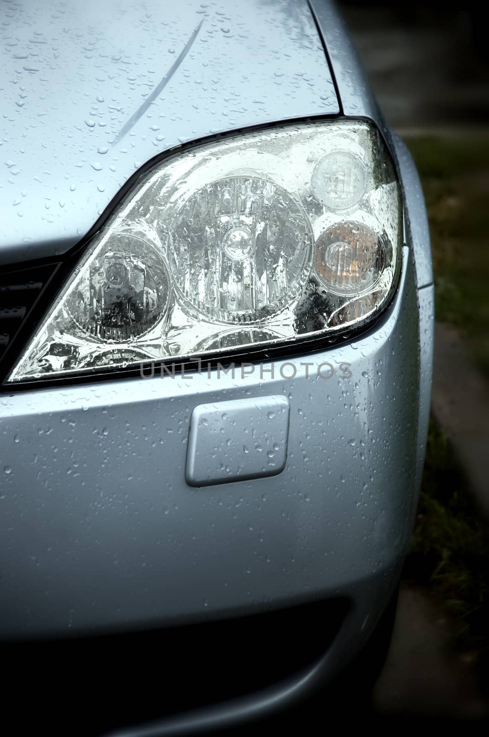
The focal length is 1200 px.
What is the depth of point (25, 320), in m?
1.348
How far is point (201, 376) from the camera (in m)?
1.332
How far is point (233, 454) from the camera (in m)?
1.305
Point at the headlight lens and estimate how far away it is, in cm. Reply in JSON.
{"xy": [233, 254], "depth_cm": 137.7}
